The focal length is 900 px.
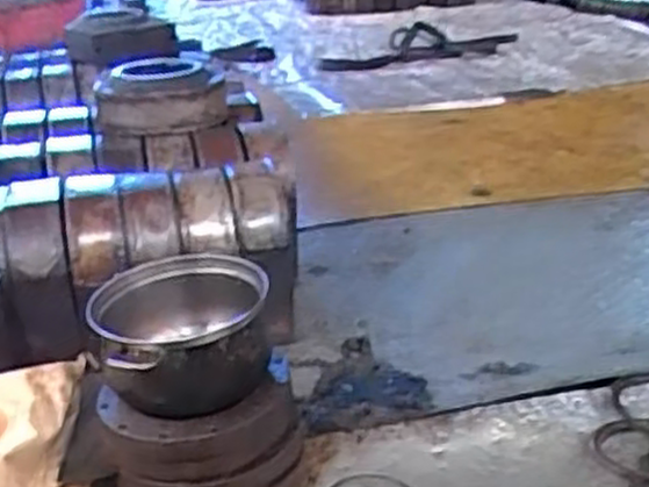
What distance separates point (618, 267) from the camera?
1888mm

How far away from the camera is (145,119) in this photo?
178.4cm

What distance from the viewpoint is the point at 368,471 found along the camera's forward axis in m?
1.160

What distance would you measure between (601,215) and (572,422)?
960 millimetres

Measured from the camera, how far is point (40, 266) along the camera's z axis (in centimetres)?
138.6

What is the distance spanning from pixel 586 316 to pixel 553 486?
0.551 metres

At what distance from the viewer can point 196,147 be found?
1.775 meters

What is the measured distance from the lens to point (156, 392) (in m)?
1.029

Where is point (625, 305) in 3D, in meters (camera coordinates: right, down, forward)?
(0.563, 0.116, 1.701)

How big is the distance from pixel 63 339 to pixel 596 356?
869 mm

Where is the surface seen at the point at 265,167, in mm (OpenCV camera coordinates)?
(-106, -134, 1594)

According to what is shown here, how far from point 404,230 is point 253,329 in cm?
97.6

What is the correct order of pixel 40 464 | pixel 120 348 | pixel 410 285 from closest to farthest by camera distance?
pixel 120 348 < pixel 40 464 < pixel 410 285

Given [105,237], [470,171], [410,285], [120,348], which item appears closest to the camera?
[120,348]

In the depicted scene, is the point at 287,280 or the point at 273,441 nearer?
the point at 273,441

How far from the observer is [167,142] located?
5.844 feet

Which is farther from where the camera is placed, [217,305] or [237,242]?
[237,242]

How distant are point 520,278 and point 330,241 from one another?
40.8cm

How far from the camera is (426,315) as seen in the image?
1581 millimetres

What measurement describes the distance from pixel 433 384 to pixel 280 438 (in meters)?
0.389

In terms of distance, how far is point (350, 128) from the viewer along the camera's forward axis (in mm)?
2911

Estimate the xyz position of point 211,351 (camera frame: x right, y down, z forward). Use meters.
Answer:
(-0.127, 0.121, 0.998)

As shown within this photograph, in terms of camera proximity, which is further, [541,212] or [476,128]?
[476,128]
